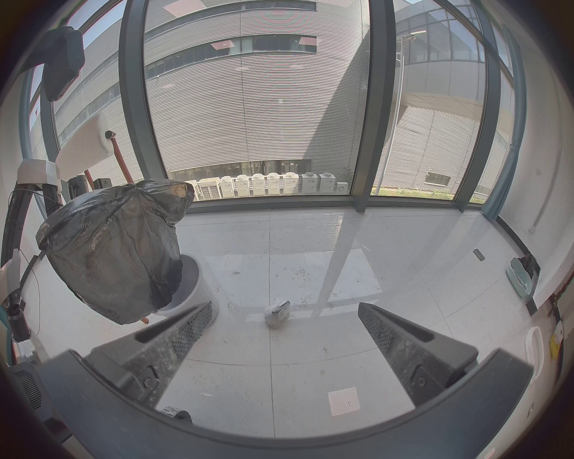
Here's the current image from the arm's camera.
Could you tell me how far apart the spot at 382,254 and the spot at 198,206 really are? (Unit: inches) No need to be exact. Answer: 51 in.
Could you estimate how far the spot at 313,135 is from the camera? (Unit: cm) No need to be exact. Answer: 90 cm.
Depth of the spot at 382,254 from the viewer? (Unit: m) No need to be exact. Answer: 0.79 m.
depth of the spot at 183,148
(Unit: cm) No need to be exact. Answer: 86 cm.
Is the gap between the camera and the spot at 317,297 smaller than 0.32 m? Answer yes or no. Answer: No.
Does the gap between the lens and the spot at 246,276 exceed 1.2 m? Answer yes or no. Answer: No.
